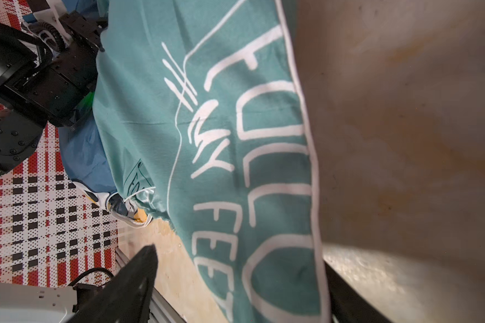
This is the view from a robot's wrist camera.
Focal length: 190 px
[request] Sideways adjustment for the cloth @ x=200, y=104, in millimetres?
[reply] Left by 14 millimetres.
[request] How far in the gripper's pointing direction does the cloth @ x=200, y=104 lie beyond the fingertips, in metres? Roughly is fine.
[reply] 0.05 metres.
